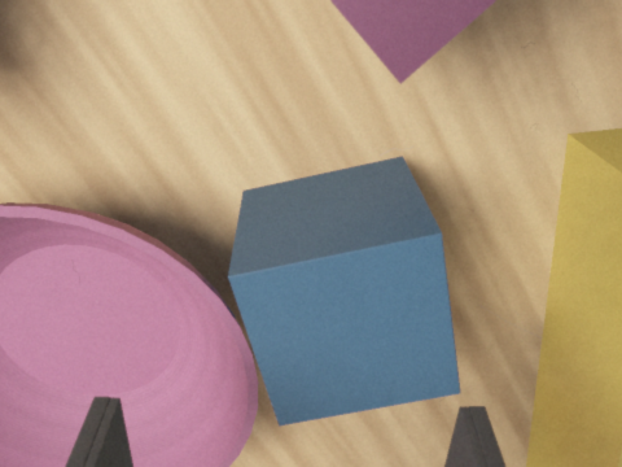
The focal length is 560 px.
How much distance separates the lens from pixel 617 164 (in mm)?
146

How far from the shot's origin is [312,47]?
0.154 meters

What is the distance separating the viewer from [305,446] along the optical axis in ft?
0.748

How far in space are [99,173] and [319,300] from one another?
8.2 cm

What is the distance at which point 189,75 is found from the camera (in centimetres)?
15.6

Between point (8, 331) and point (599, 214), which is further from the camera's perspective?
point (8, 331)

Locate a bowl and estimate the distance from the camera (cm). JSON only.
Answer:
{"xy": [57, 341], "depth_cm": 19.3}

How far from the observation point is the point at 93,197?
17.3cm

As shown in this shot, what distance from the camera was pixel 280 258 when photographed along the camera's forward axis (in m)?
0.132

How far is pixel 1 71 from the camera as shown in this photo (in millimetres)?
154

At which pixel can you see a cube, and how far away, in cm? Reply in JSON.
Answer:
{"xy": [345, 292], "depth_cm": 13.3}

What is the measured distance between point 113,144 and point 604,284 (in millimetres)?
145

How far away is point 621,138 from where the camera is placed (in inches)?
6.36

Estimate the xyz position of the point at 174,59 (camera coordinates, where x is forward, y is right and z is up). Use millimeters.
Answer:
(154, -38, 48)

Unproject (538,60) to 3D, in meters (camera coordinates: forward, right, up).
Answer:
(0.158, 0.064, 0.048)

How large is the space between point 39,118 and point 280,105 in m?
0.069

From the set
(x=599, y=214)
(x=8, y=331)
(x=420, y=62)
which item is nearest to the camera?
(x=420, y=62)

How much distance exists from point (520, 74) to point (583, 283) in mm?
64

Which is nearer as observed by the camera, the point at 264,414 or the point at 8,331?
the point at 8,331
